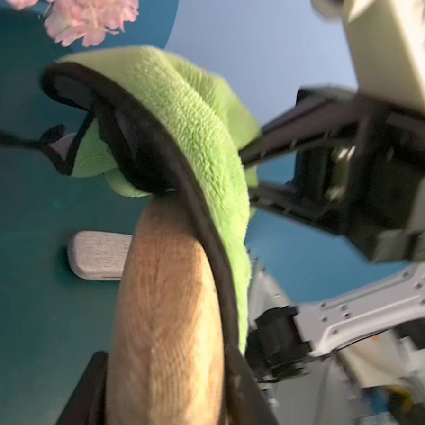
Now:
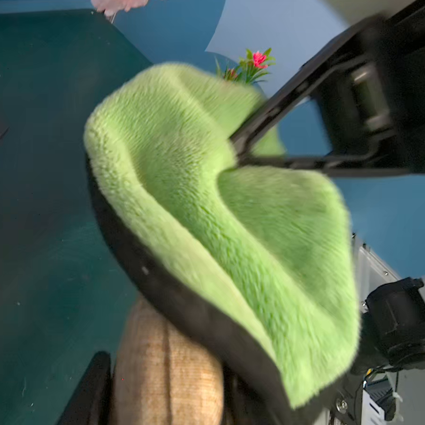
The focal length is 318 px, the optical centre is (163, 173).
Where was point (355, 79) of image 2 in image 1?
moved
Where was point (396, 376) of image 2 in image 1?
[275, 386]
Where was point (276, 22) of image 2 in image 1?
[210, 65]
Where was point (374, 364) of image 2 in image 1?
[258, 375]
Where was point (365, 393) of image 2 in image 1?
hidden
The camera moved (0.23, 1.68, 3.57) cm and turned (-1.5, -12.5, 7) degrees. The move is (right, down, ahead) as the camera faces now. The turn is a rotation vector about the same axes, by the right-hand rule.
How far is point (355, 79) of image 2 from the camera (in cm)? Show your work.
Same point in image 1: it moved, so can't triangulate
Depth: about 14.3 cm
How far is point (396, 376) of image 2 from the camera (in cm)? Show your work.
Same point in image 1: (275, 386)
Lens distortion: small, but non-square pixels can throw off triangulation
Depth: about 48.4 cm
